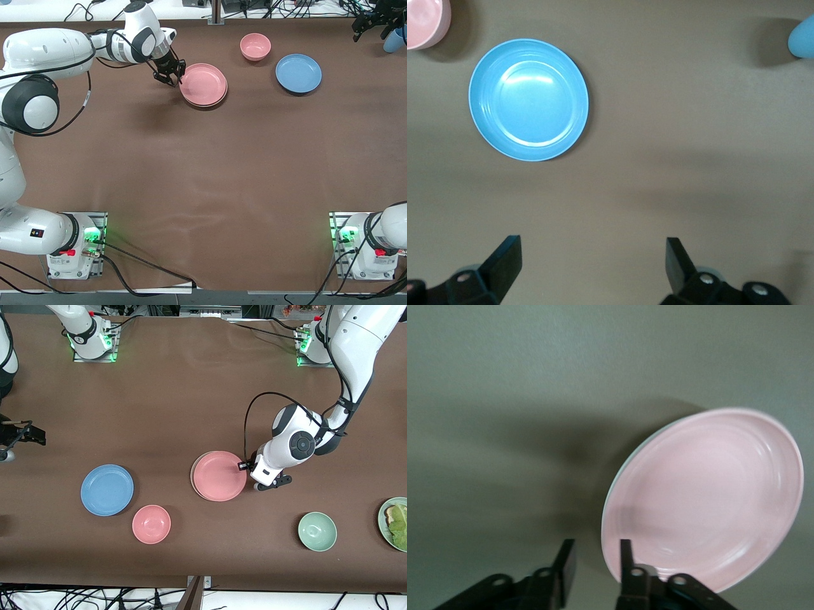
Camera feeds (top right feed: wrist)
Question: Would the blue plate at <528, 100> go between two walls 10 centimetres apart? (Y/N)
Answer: N

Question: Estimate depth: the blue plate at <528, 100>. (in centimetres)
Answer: 42.3

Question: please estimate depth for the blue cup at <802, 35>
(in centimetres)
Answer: 36.7

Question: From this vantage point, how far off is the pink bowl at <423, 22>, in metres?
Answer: 0.392

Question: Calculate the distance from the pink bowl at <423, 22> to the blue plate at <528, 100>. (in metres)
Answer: 0.201

